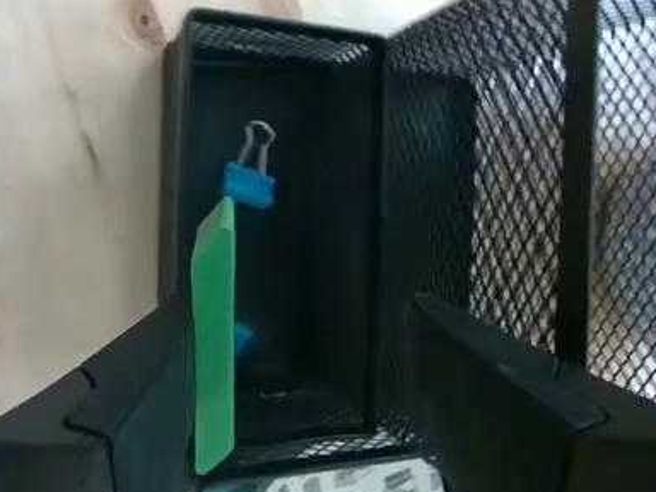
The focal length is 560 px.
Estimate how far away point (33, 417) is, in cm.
6.1
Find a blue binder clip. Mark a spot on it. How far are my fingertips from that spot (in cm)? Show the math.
Where the fingertips would meet: pixel (314, 316), depth ≈ 10.9 cm
Blue binder clip: pixel (243, 181), depth ≈ 16.0 cm
Forward = object depth − fingertip depth = 16.0 − 10.9 = 5.1 cm
Right of the fingertips ≈ -1.5 cm
Down from the fingertips ≈ -3.0 cm
Distance = √(forward² + right² + down²) = √(5.1² + (-1.5)² + (-3.0)²) = 6.1 cm
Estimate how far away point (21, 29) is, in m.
0.15
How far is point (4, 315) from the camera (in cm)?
14.9
